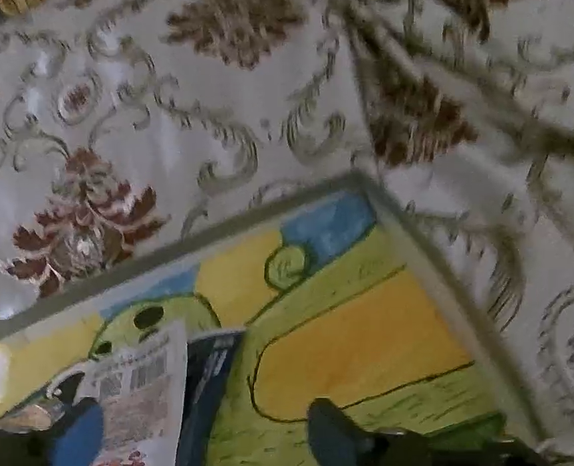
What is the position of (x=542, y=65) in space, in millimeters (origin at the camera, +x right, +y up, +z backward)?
(208, 137, -346)

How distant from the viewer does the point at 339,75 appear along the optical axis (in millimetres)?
477

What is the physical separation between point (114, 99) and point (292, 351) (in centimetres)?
37.6

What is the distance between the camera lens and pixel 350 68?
0.476 meters

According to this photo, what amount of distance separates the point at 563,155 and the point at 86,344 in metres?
0.382

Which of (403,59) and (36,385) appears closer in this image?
(36,385)

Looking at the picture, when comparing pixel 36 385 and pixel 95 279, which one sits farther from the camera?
pixel 95 279

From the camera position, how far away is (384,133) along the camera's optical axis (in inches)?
17.34

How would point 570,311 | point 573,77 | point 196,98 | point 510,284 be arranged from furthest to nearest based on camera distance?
point 196,98, point 573,77, point 510,284, point 570,311

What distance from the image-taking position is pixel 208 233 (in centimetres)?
37.5

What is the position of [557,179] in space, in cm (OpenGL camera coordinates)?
(18.3, 4.0, -29.8)

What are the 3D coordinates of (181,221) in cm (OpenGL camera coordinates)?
(-9.4, 1.1, -43.9)

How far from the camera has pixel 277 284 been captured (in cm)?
33.9

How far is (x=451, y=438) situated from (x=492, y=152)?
0.760ft

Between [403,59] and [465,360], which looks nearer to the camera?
[465,360]

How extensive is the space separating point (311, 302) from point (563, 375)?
16.1cm

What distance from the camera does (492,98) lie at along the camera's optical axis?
1.275ft

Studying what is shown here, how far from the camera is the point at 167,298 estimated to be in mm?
363

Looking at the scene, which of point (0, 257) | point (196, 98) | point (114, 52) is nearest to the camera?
point (0, 257)

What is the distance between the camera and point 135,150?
49.0 centimetres

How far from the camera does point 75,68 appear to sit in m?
0.546

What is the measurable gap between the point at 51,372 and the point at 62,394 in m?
0.032

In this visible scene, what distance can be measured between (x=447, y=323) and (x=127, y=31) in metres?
0.518
